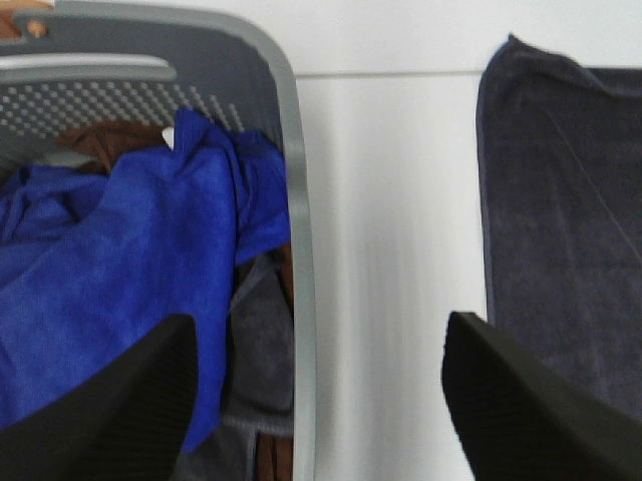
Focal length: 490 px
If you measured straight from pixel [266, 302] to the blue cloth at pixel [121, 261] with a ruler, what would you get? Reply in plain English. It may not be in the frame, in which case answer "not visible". Straight line: 100 mm.
